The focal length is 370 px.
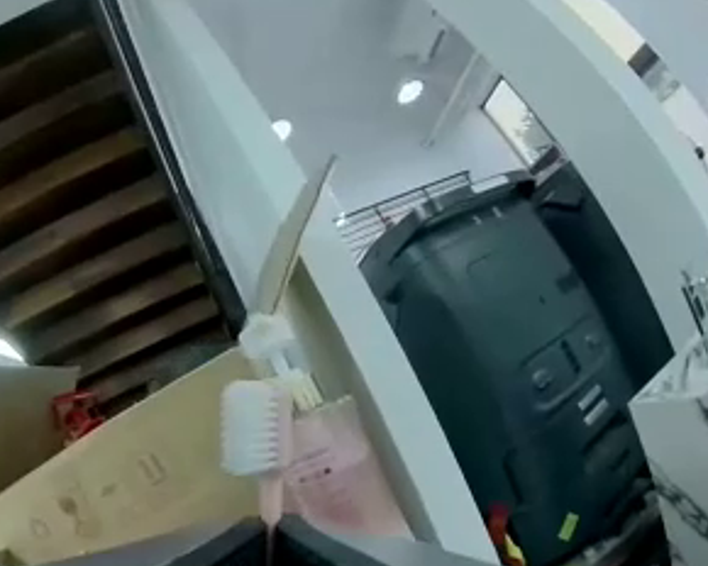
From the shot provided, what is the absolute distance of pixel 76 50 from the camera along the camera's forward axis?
1134 millimetres

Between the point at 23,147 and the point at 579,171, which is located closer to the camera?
the point at 579,171

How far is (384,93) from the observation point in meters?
6.589

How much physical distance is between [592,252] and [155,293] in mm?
2051

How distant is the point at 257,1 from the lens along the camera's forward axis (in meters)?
3.700

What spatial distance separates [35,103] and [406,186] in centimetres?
628.9

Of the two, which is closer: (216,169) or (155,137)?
(216,169)

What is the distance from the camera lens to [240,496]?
1.144 feet

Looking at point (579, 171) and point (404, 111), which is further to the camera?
point (404, 111)

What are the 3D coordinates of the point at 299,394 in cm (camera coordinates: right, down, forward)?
(-3.6, 7.5, 24.0)

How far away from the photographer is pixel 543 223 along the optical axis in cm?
104.7

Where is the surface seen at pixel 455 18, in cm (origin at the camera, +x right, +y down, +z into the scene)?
(36.0, -86.7, 112.1)

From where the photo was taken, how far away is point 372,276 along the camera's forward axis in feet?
3.180

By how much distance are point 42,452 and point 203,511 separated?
546mm

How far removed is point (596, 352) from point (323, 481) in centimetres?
94.9

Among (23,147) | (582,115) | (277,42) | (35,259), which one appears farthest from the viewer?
(277,42)

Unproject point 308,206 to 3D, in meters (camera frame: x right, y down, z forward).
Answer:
(-0.052, -0.093, 0.439)

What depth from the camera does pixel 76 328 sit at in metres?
1.723

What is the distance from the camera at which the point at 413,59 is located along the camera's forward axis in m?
6.063

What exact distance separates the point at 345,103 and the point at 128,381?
5.871 metres

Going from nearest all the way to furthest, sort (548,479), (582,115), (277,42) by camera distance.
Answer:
(548,479), (582,115), (277,42)

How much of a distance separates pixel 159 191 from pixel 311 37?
4.148m

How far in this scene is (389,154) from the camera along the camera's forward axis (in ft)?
22.556
